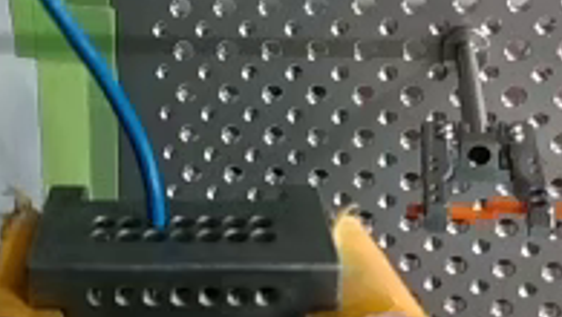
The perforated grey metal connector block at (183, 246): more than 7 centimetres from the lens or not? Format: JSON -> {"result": true}
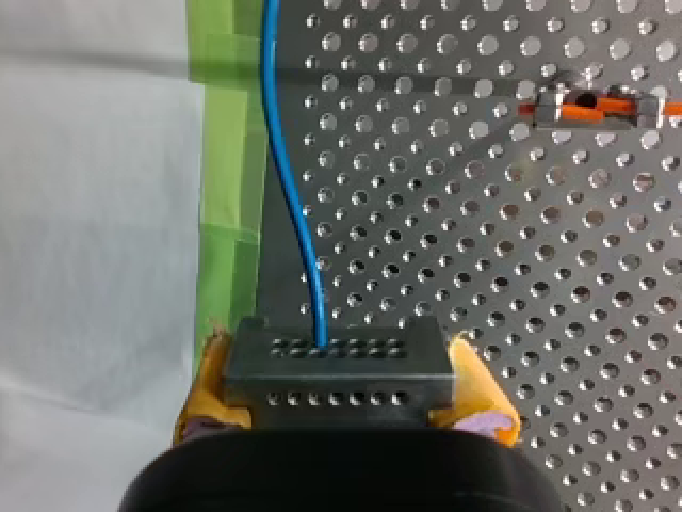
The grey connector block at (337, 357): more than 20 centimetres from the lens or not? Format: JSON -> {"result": false}
